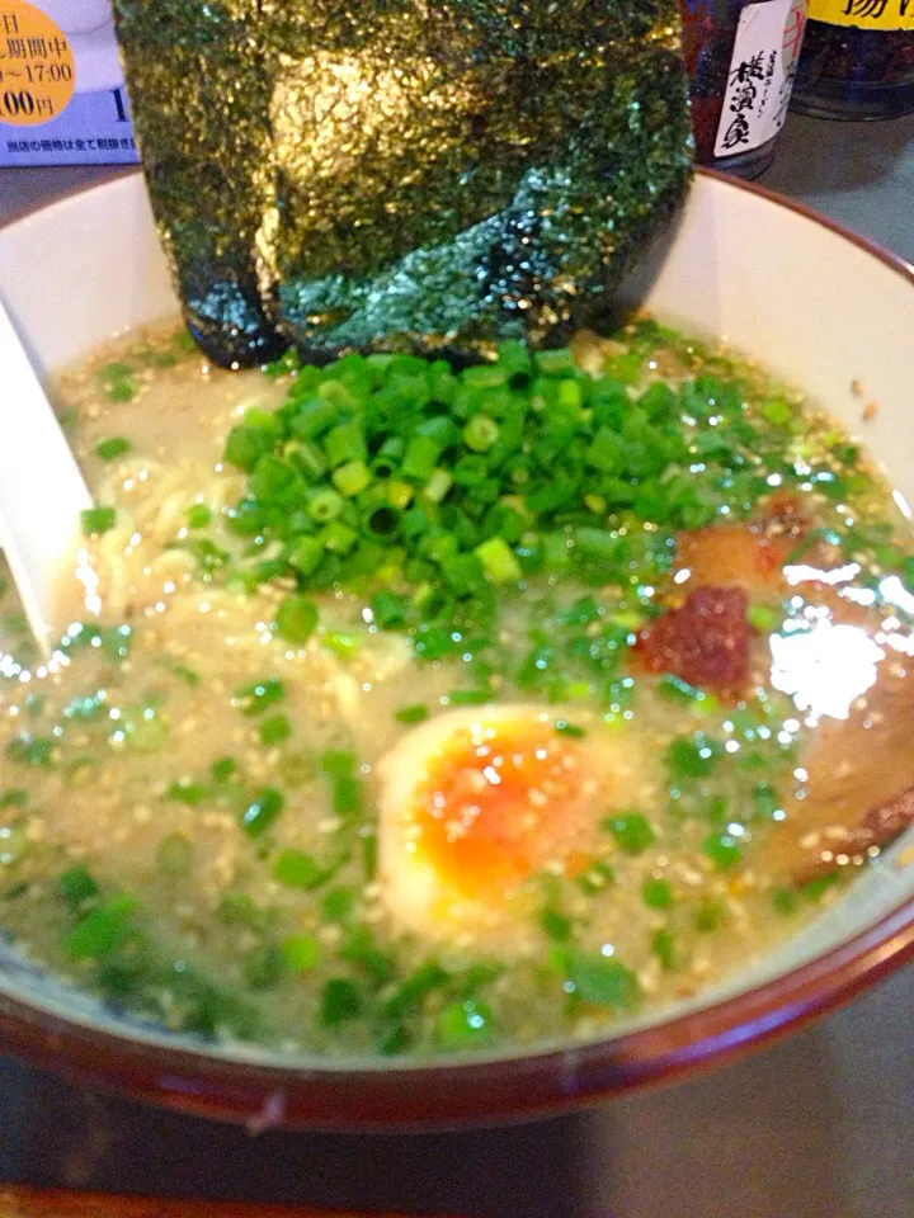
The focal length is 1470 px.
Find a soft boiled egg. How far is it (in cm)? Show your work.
Position in the image: (493, 816)
Endpoints: (386, 905), (604, 725)
Span in the image = √((604 - 386)² + (905 - 725)²) = 283 px
True span ≈ 5.2 cm
Depth = focal length × true span / span in the image = 1470 × 5.2 / 283 = 27.0 cm
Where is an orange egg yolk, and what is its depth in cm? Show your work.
Position in the image: (499, 806)
Endpoints: (434, 868), (570, 741)
Span in the image = √((570 - 434)² + (868 - 741)²) = 186 px
True span ≈ 3.4 cm
Depth = focal length × true span / span in the image = 1470 × 3.4 / 186 = 26.9 cm
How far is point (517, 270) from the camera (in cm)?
33.8
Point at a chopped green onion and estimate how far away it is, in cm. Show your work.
Position in the image: (599, 980)
Endpoints: (559, 958), (637, 999)
Span in the image = √((637 - 559)² + (999 - 958)²) = 88 px
True span ≈ 1.5 cm
Depth = focal length × true span / span in the image = 1470 × 1.5 / 88 = 25.1 cm
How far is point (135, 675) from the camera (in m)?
0.296
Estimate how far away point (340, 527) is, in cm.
30.3
